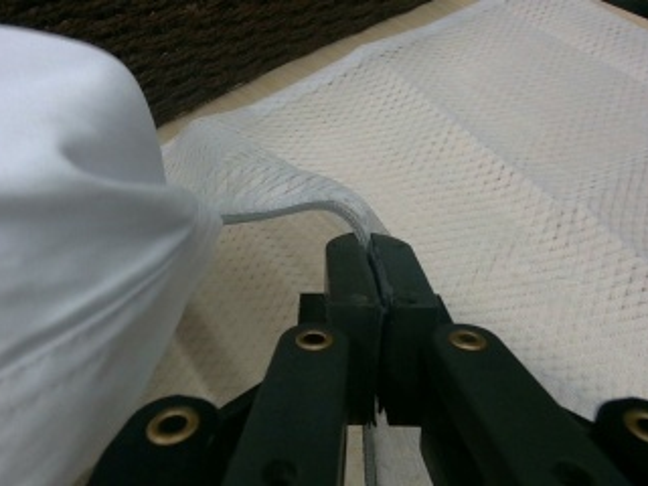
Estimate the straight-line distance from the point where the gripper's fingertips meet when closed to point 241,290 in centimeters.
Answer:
12.6

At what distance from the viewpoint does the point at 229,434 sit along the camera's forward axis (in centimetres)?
6.3

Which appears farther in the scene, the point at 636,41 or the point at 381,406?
the point at 636,41

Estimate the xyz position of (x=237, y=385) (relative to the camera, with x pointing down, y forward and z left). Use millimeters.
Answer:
(64, 198, 39)

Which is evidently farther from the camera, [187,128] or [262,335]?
[187,128]

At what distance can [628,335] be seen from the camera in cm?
20.1

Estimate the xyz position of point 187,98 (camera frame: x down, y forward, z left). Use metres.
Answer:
(-0.101, 0.305, 0.095)

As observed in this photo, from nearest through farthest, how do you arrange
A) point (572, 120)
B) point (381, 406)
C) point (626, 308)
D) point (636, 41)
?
point (381, 406)
point (626, 308)
point (572, 120)
point (636, 41)

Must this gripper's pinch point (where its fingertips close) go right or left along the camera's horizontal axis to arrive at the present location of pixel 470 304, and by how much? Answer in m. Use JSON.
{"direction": "right", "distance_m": 0.063}

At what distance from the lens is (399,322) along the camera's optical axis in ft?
0.259

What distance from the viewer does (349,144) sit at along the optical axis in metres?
0.283

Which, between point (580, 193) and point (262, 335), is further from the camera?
point (580, 193)

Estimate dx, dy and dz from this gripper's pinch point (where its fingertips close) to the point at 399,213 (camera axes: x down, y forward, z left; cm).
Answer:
(-2.3, 13.7, -3.4)

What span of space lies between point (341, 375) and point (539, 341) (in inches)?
6.74

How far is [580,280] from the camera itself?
0.218m

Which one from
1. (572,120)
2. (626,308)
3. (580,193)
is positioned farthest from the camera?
(572,120)

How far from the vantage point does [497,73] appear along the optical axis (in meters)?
0.315

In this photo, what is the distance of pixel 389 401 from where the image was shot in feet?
0.268

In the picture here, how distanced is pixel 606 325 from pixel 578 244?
0.045 meters

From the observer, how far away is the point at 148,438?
2.19 inches

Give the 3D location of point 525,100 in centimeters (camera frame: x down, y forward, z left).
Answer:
(-9.7, 29.7, -13.7)

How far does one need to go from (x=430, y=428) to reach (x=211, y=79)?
291mm

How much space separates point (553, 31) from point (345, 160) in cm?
21.3

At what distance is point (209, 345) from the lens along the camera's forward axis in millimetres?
211

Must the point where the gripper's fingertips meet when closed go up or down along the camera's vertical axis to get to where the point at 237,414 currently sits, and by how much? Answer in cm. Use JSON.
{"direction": "down", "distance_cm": 2.0}

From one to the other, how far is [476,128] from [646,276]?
0.425 feet

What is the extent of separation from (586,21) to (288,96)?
24.5cm
